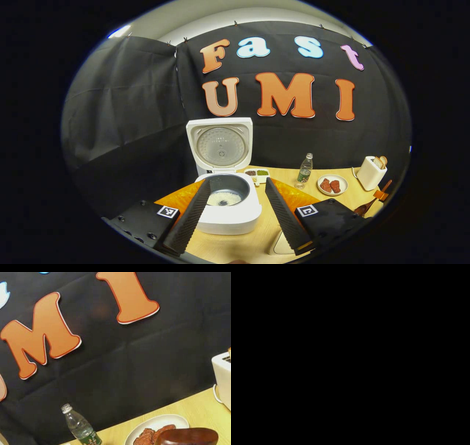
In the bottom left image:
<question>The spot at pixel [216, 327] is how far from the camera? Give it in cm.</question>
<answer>Around 53.8 cm</answer>
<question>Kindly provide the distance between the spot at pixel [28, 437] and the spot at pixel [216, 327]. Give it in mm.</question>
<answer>Around 1109 mm</answer>
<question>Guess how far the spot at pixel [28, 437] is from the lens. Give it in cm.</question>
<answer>Around 81.1 cm</answer>
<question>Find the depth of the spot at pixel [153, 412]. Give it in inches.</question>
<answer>Around 22.8 in</answer>
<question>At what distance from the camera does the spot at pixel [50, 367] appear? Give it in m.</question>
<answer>Around 0.677 m</answer>
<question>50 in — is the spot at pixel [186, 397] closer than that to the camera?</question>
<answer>Yes</answer>
